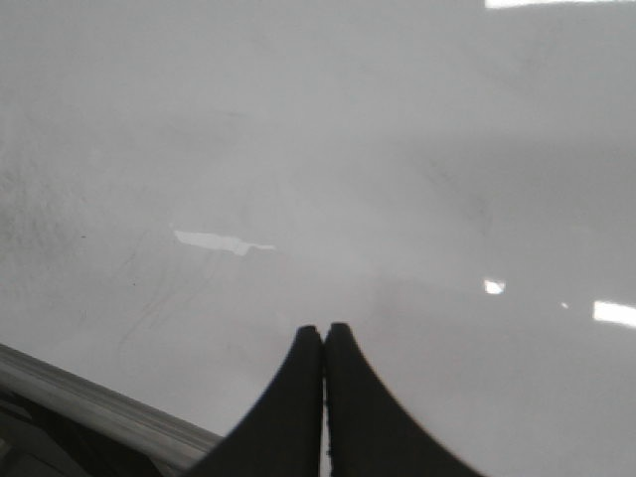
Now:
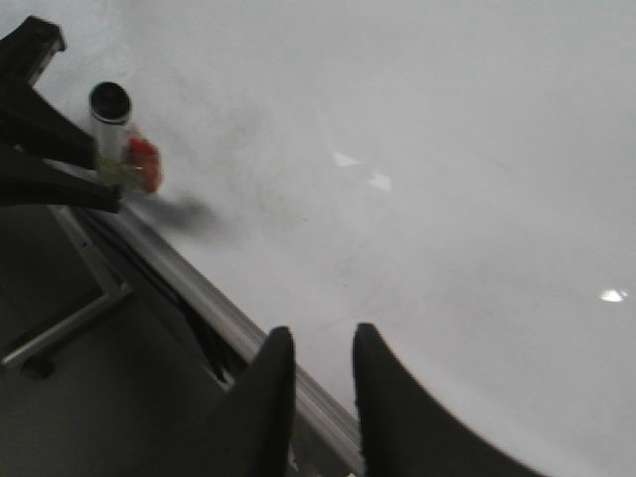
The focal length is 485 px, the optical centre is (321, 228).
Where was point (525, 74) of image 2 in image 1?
[223, 36]
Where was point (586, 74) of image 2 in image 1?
[266, 20]
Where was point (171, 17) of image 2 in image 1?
out of view
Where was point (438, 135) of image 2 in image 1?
[175, 111]
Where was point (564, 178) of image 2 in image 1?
[278, 108]
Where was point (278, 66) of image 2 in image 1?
[24, 103]
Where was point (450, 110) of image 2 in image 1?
[178, 87]
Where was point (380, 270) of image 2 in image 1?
[164, 254]
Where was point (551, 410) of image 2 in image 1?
[332, 312]
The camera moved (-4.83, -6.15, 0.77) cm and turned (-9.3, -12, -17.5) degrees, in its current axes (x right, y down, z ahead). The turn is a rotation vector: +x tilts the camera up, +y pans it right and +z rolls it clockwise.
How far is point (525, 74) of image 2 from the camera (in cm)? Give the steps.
Match in image 1: (223, 36)
Lens distortion: small
Corrected for the turn = (223, 36) rotated by (9.3, 12, 17.5) degrees = (400, -66)
Shift in y = -66 - 74 = -140 px
Pixels from centre = -66 - 228 = -294 px
Depth = (focal length * move down - pixels from centre * move ahead) / shift = (485 * (-6.15) - (-294) * 0.77) / (-140) = (-2982.75 - (-226.38)) / (-140) = -2756.37 / (-140) = 19.7 cm
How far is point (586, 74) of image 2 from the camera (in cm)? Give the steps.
Match in image 1: (266, 20)
Lens distortion: small
Corrected for the turn = (266, 20) rotated by (9.3, 12, 17.5) degrees = (451, -75)
Shift in y = -75 - 74 = -149 px
Pixels from centre = -75 - 228 = -303 px
Depth = (focal length * move down - pixels from centre * move ahead) / shift = (485 * (-6.15) - (-303) * 0.77) / (-149) = (-2982.75 - (-233.31)) / (-149) = -2749.44 / (-149) = 18.5 cm
